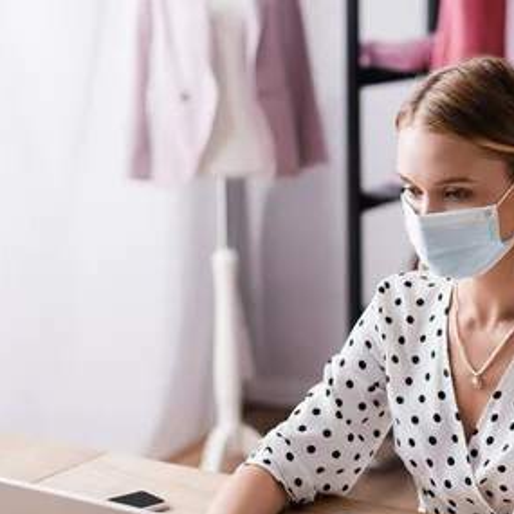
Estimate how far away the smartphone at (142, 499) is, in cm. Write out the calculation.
Edges: (109, 498), (168, 508)
True size across the view ≈ 7.3 cm
Apparent size = sqrt((168 - 109)^2 + (508 - 498)^2) = 60 px
Focal length ≈ 1540 px
Distance from the camera = focal length * true size / apparent size = 1540 * 7.3 / 60 = 187.4 cm
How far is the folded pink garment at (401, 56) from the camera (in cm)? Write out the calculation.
Edges: (359, 60), (432, 52)
True size across the view ≈ 17.8 cm
Apparent size = sqrt((432 - 359)^2 + (60 - 52)^2) = 73 px
Distance from the camera = focal length * true size / apparent size = 1540 * 17.8 / 73 = 375.5 cm
